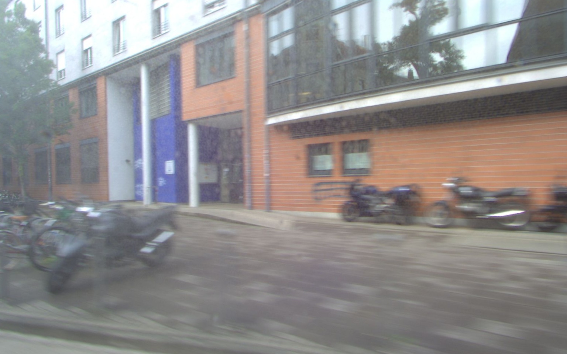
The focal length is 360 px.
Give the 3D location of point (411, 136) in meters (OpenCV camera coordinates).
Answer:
(3.48, -1.04, 10.06)

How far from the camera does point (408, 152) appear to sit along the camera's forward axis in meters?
10.1

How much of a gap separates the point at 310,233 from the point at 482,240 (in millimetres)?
3632

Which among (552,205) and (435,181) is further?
(435,181)

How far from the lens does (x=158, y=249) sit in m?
5.95

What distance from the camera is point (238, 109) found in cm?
1387

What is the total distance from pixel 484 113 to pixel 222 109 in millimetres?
9104

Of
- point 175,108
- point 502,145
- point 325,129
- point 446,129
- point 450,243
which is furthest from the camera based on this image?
point 175,108

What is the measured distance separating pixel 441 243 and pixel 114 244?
19.7ft

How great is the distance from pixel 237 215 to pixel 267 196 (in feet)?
4.57

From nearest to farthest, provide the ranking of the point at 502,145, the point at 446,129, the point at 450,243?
1. the point at 450,243
2. the point at 502,145
3. the point at 446,129

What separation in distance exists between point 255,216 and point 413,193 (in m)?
5.02

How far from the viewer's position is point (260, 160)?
13.2 meters

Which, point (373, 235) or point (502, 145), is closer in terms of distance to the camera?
point (373, 235)

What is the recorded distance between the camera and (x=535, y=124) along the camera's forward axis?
844 centimetres

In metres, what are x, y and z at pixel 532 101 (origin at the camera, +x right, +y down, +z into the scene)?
(5.62, -1.64, 8.50)

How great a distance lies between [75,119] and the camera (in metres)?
22.1

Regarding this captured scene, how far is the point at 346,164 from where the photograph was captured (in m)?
11.4

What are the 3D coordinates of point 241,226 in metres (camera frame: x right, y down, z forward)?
(-1.19, 1.36, 10.26)

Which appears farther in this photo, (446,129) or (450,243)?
(446,129)

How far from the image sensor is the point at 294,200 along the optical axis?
12328mm

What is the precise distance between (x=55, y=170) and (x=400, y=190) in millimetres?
23679

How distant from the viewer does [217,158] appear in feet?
60.3
